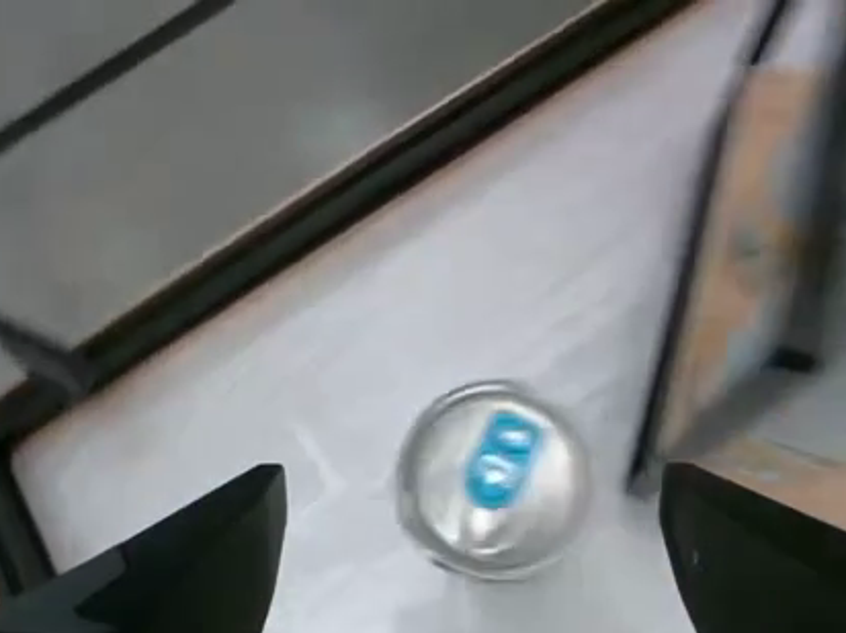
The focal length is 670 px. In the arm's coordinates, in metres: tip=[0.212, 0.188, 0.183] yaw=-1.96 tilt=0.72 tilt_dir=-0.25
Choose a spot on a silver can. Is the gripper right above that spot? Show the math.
Silver can: pixel (492, 457)
Going straight down, the gripper lands at: (478, 541)
Error right in the picture ≈ 0.004 m
Error up in the picture ≈ 0.021 m
Picture right, in the arm's axes = (cos(yaw), sin(yaw)) = (cos(-1.96), sin(-1.96)) = (-0.379, -0.925)
Picture up, in the arm's axes = (-sin(yaw), cos(yaw)) = (0.925, -0.379)
Move = error right * picture right + error up * picture up = 0.004 * (-0.379, -0.925) + 0.021 * (0.925, -0.379) = (0.018, -0.012) m
New position = tip + move = (0.212, 0.188) + (0.018, -0.012) = (0.230, 0.176) m
Distance to move = sqrt(0.018^2 + (-0.012)^2) = 0.022 m
Lined up (within 0.02 m)? 0.022 >= 0.02, so no
